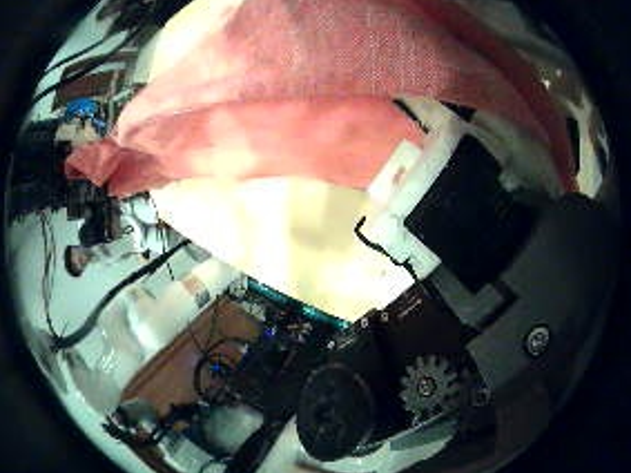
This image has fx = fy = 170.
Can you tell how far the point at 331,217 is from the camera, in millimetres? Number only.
240
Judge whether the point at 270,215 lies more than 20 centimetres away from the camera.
yep
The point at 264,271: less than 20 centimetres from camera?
nope
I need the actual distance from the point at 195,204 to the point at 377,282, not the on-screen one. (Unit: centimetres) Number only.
43.7
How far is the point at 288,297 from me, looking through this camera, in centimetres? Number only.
44.2
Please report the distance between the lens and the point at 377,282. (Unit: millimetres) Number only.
262
